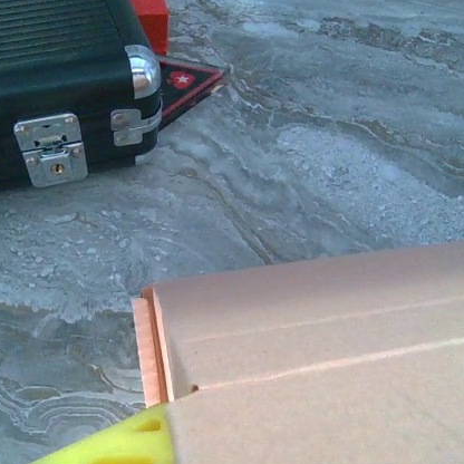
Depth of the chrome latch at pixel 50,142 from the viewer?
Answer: Around 18.9 centimeters.
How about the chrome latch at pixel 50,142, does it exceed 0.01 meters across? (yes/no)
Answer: Yes.
